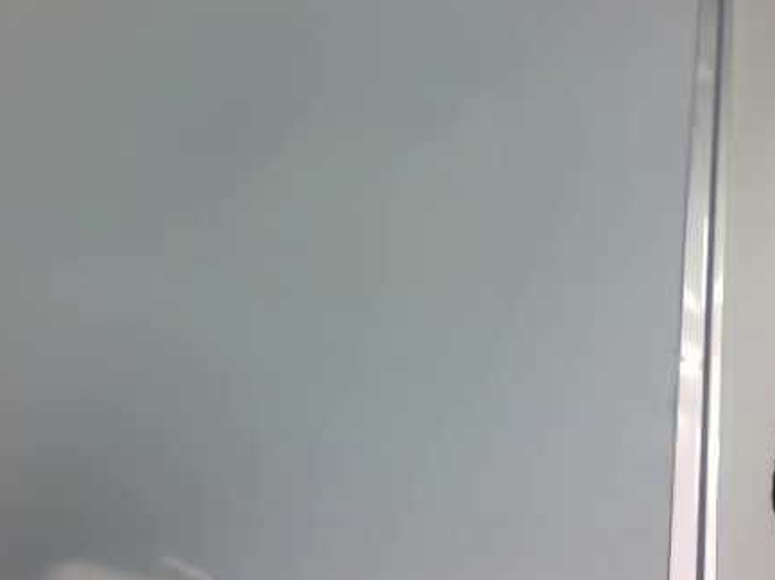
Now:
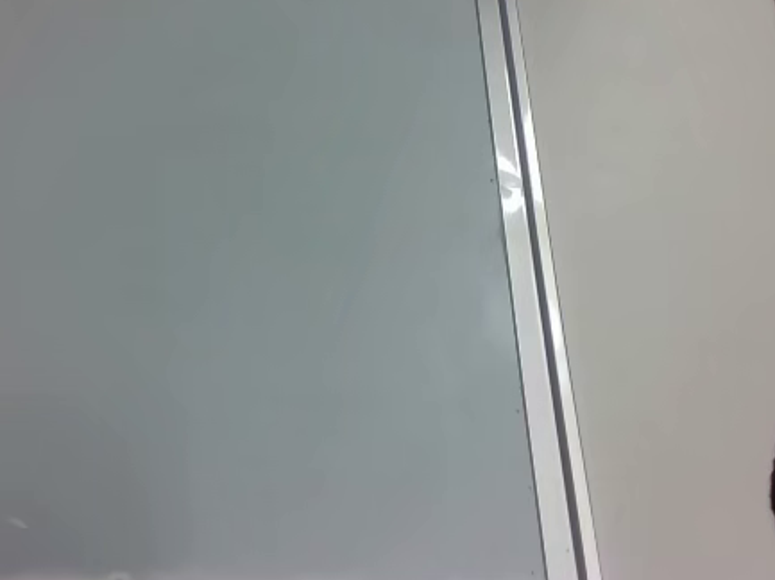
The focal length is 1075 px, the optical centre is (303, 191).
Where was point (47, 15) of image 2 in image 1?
[300, 133]
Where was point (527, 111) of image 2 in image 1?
[719, 286]
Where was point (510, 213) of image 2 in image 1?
[686, 382]
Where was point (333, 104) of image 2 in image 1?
[536, 250]
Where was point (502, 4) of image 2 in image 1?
[712, 179]
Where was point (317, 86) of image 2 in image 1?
[524, 231]
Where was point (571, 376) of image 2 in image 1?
[718, 549]
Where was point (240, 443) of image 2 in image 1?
[405, 543]
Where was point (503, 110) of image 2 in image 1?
[697, 281]
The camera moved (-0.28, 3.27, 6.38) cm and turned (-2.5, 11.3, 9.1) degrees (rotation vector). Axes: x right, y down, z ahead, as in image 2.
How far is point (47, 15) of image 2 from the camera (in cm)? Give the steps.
Same point in image 1: (300, 133)
Lens distortion: small
Without the rotation = (300, 133) rotated by (2.5, -11.3, -9.1) degrees = (72, 102)
Shift in y = 102 - 15 = 87 px
Pixels from centre = 102 - 191 = -89 px
Depth = (focal length * move down - pixels from centre * move ahead) / shift = (1075 * 3.27 - (-89) * 6.38) / 87 = (3515.25 - (-567.82)) / 87 = 4083.07 / 87 = 46.9 cm
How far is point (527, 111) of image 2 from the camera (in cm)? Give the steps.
Same point in image 1: (719, 286)
Lens distortion: small
Without the rotation = (719, 286) rotated by (2.5, -11.3, -9.1) degrees = (495, 188)
Shift in y = 188 - 111 = 77 px
Pixels from centre = 188 - 191 = -3 px
Depth = (focal length * move down - pixels from centre * move ahead) / shift = (1075 * 3.27 - (-3) * 6.38) / 77 = (3515.25 - (-19.14)) / 77 = 3534.39 / 77 = 45.9 cm
